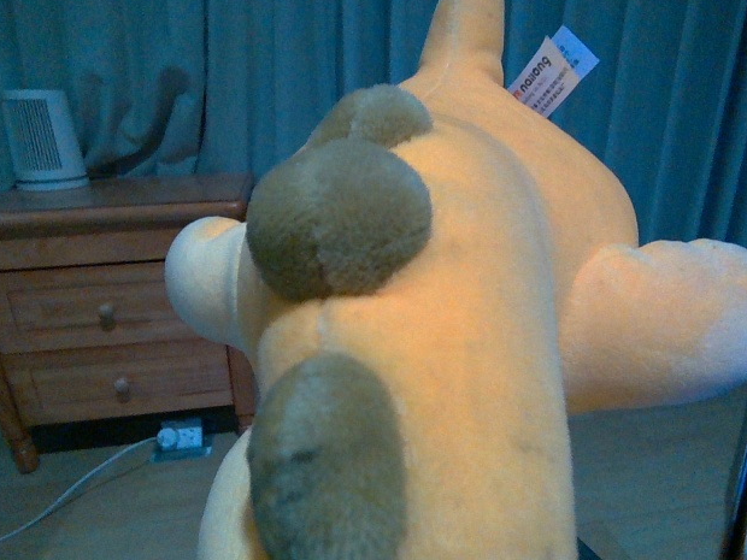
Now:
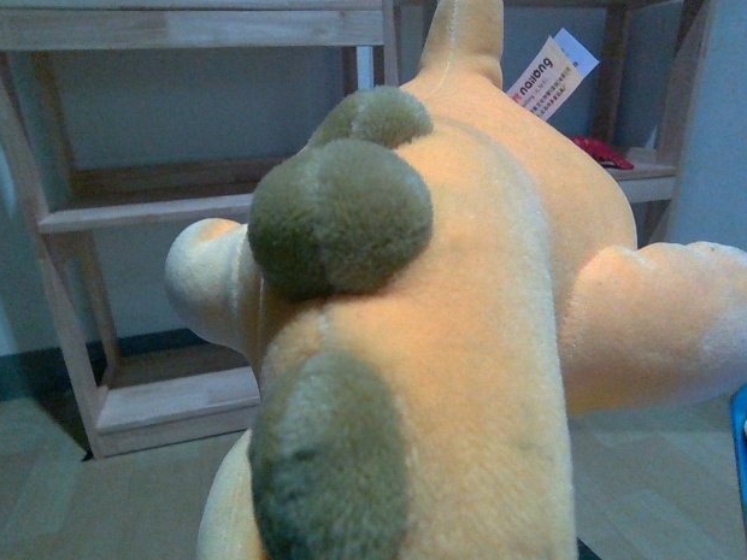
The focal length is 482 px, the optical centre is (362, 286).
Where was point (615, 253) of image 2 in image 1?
[615, 251]
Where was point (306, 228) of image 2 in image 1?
moved
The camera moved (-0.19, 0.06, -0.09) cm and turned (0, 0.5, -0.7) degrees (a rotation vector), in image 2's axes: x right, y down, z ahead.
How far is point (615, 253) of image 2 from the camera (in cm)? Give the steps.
Match in image 1: (615, 251)
Lens distortion: small
Corrected for the turn = (615, 251) rotated by (0, -0.5, 0.7) degrees = (610, 254)
Parallax in x = 610 - 615 = -5 px, too small to triangulate
Estimated depth ≈ 12.3 cm
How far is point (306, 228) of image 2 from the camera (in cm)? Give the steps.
Match in image 1: it moved, so can't triangulate
Estimated depth ≈ 6.1 cm
